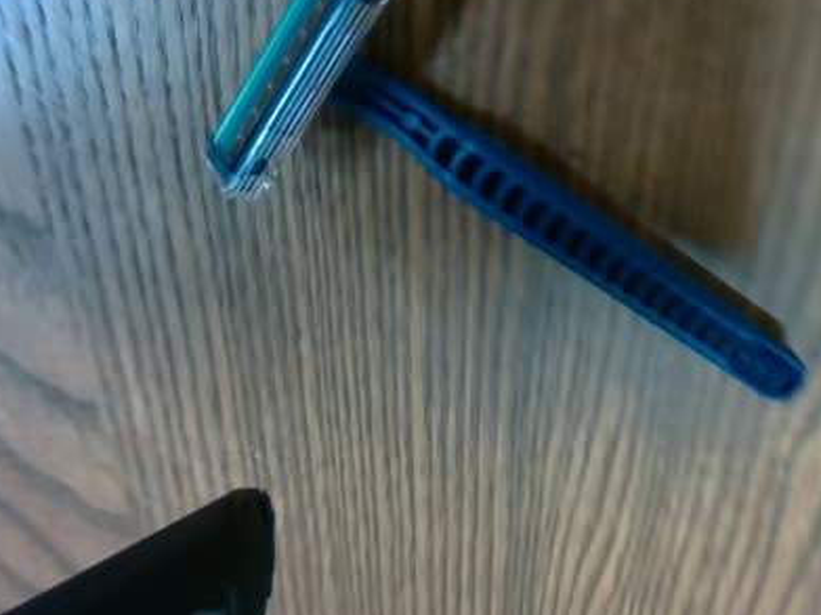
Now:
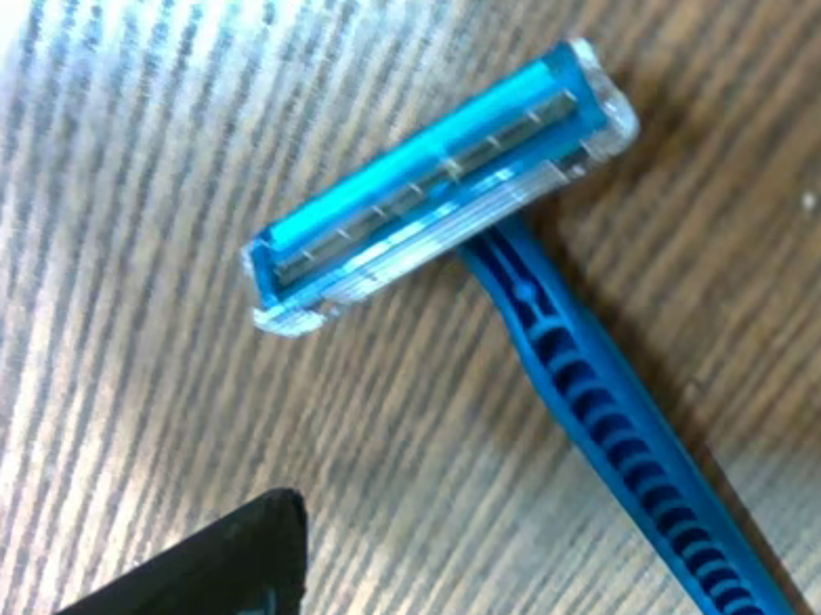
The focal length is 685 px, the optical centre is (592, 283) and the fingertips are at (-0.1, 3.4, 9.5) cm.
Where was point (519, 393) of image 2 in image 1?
[453, 210]
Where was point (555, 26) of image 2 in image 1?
out of view
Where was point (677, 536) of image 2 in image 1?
[625, 281]
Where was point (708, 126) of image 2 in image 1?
out of view
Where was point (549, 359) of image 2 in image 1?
[449, 164]
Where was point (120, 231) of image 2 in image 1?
[131, 195]
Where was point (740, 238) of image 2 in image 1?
[553, 24]
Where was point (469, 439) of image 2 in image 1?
[435, 261]
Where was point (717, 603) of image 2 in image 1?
[680, 325]
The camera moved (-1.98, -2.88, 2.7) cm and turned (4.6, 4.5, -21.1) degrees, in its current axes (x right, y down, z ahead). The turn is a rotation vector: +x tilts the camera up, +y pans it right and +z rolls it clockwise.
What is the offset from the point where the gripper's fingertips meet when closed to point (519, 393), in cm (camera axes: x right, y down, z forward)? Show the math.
In image 1: (453, 210)
Lens distortion: small
With the camera's turn undone = (453, 210) rotated by (-4.6, -4.5, 21.1) degrees = (425, 208)
Parallax in y = 208 - 393 = -185 px
Pixels from centre = 208 - 283 = -75 px
Depth = (focal length × move down - pixels from centre × move ahead) / parallax = (685 × (-2.88) - (-75) × 2.7) / (-185) = (-1972.8 - (-202.5)) / (-185) = -1770.3 / (-185) = 9.6 cm
Right of the camera = (x - centre x) × depth / focal length = (519 - 592) × 9.6 / 685 = -1.0 cm
Down from the camera = (y - centre y) × depth / focal length = (393 - 283) × 9.6 / 685 = 1.5 cm
From the fingertips = (right, down, depth) - fingertips = (-1.0, 1.5, 9.6) - (-0.1, 3.4, 9.5) = (-0.9, -1.9, 0.1) cm
Is that point where the fingertips would close? maybe
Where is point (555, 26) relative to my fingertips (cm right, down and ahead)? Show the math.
In image 1: out of view, so can't triangulate
Depth ≈ 7.7 cm
Right of the camera = (x - centre x) × depth / focal length = (555 - 592) × 7.7 / 685 = -0.4 cm
Down from the camera = (y - centre y) × depth / focal length = (26 - 283) × 7.7 / 685 = -2.9 cm
From the fingertips = (right, down, depth) - fingertips = (-0.4, -2.9, 7.7) - (-0.1, 3.4, 9.5) = (-0.3, -6.3, -1.8) cm
Is that point where the fingertips would close? no
